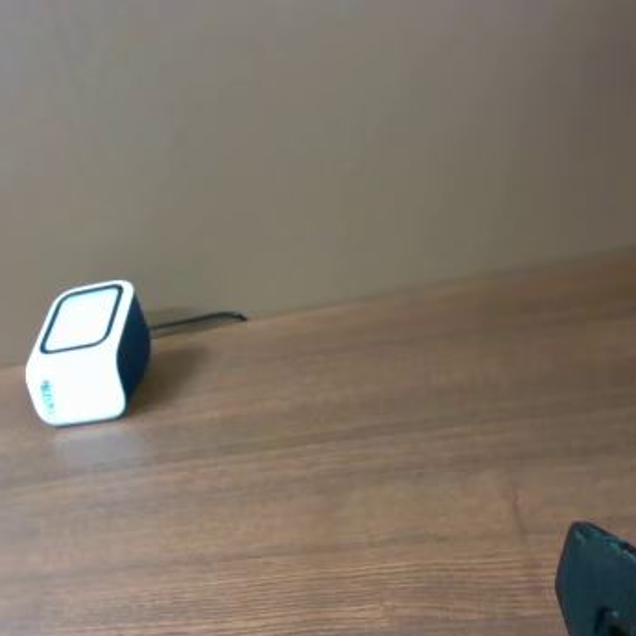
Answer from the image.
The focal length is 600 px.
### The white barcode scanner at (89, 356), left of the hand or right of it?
Left

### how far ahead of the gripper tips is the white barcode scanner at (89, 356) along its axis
382 millimeters

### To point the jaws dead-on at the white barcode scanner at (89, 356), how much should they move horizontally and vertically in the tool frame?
Left 158 millimeters, then down 162 millimeters

